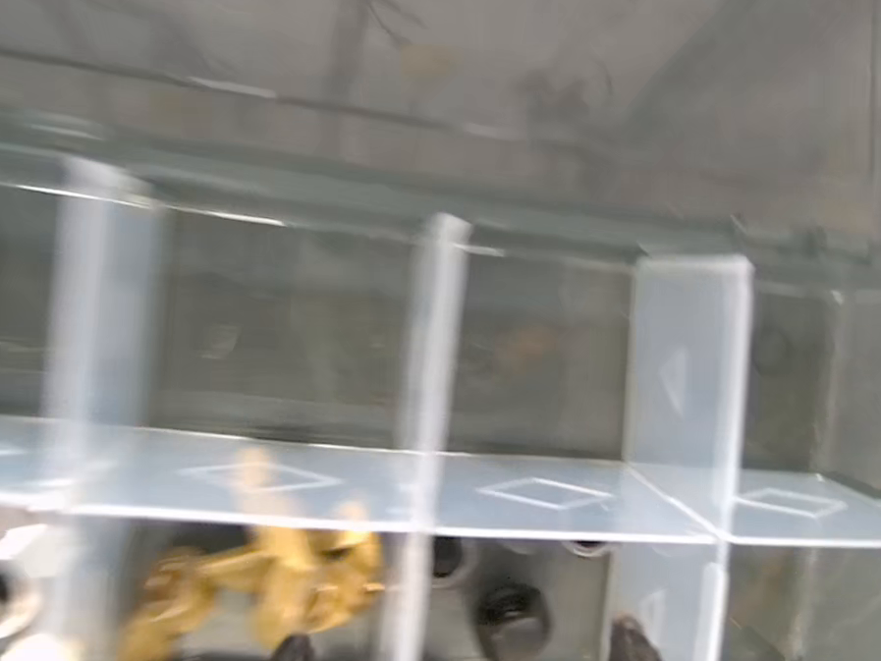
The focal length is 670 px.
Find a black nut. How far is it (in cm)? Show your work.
Position in the image: (514, 611)
Edge pixels: (474, 624), (550, 624)
Span in pixels = 550 - 474 = 76 px
Physical span: about 2.2 cm
Depth = focal length * physical span / span in pixels = 670 * 2.2 / 76 = 19.4 cm
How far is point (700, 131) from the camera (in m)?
0.214
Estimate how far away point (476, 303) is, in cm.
20.1
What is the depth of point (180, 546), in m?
0.185
